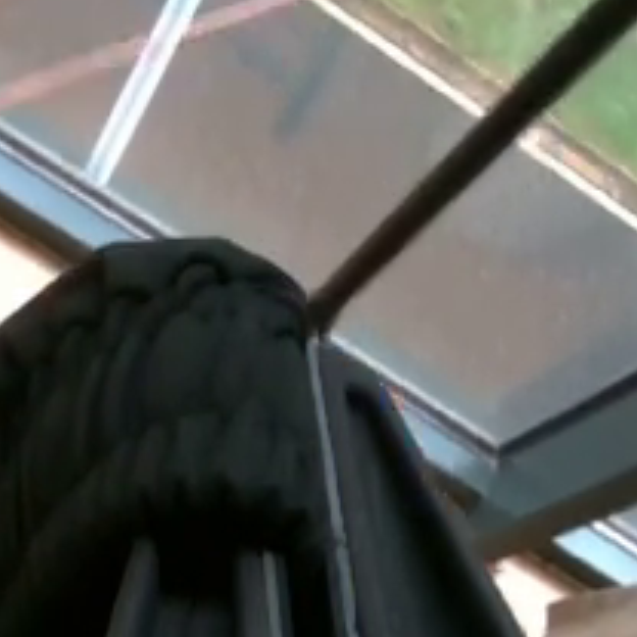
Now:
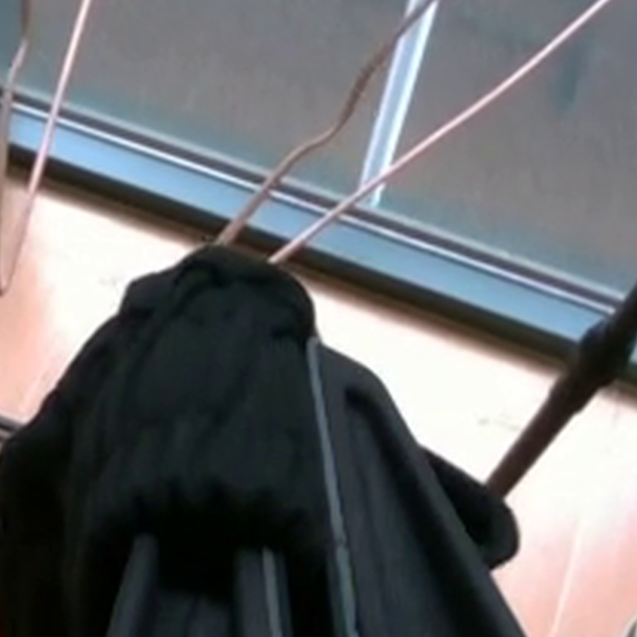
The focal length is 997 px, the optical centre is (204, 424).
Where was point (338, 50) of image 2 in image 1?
[89, 6]
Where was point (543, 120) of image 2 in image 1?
[271, 132]
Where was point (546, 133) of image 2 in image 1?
[271, 145]
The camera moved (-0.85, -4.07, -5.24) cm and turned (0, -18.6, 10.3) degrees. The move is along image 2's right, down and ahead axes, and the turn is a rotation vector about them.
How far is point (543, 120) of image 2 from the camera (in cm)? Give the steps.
In image 1: (271, 132)
Lens distortion: small
Without the rotation = (271, 132) rotated by (0, 18.6, -10.3) degrees = (554, 73)
Disparity in y = 73 - 120 = -47 px
Pixels from centre = 73 - 424 = -351 px
Depth = (focal length * move down - pixels from centre * move ahead) / disparity = (997 * (-4.07) - (-351) * (-5.24)) / (-47) = (-4057.79 - 1839.24) / (-47) = -5897.03 / (-47) = 125.5 cm
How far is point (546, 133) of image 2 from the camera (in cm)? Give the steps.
In image 1: (271, 145)
Lens distortion: small
Without the rotation = (271, 145) rotated by (0, 18.6, -10.3) degrees = (557, 87)
Disparity in y = 87 - 133 = -46 px
Pixels from centre = 87 - 424 = -337 px
Depth = (focal length * move down - pixels from centre * move ahead) / disparity = (997 * (-4.07) - (-337) * (-5.24)) / (-46) = (-4057.79 - 1765.88) / (-46) = -5823.67 / (-46) = 126.6 cm
